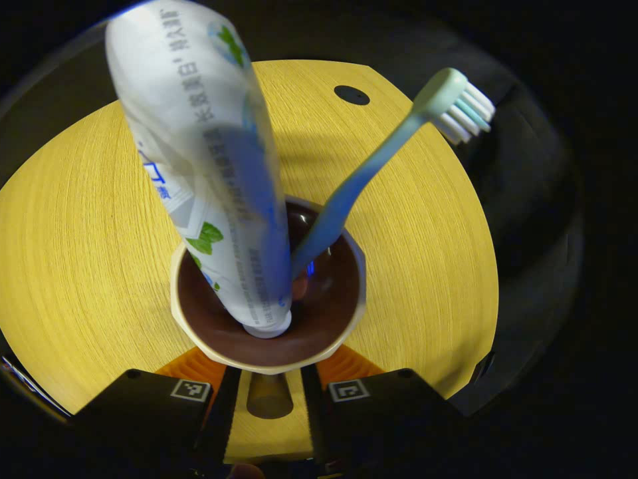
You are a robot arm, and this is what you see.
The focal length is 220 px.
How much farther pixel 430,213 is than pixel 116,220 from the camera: 9.3 centimeters.
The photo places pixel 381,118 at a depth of 22.4 centimeters.
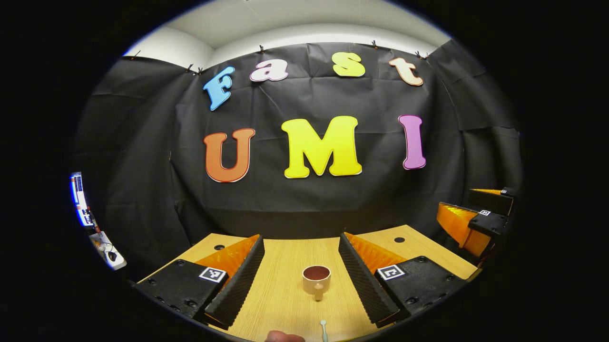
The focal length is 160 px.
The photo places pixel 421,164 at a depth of 57.2 centimeters.
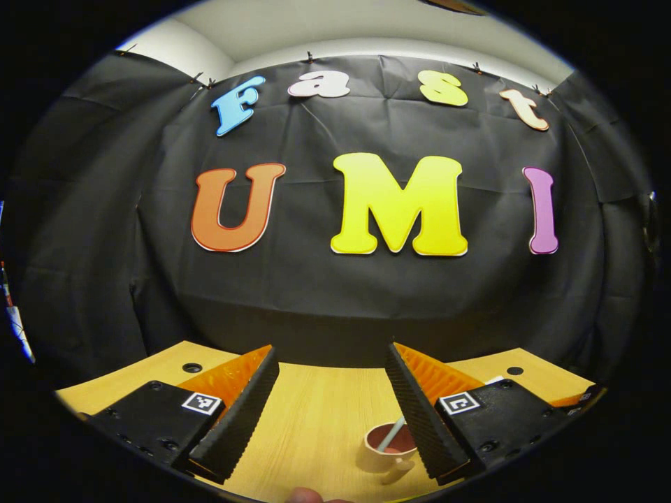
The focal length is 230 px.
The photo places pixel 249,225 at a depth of 52.3 centimeters.
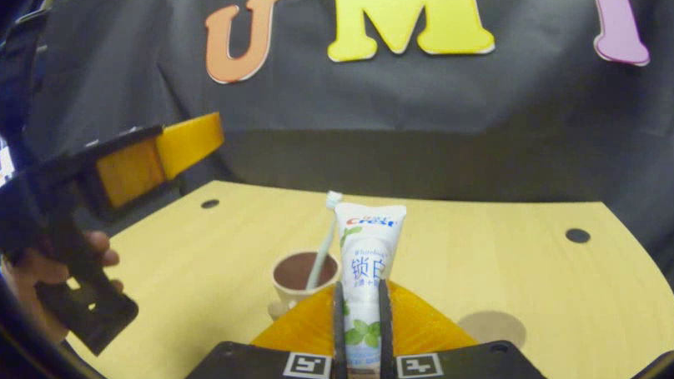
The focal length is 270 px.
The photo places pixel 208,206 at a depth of 61.2 centimeters.
